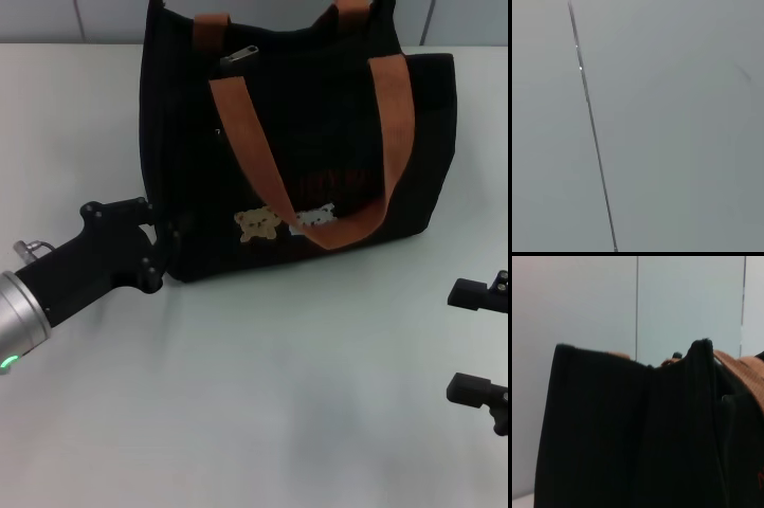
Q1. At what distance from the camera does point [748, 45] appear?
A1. It's 0.945 m away.

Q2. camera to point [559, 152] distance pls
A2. The depth is 0.880 m.

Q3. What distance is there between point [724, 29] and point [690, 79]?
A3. Just about 0.090 m.

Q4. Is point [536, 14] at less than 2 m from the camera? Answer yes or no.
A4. yes

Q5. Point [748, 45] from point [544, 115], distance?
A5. They're about 0.310 m apart.

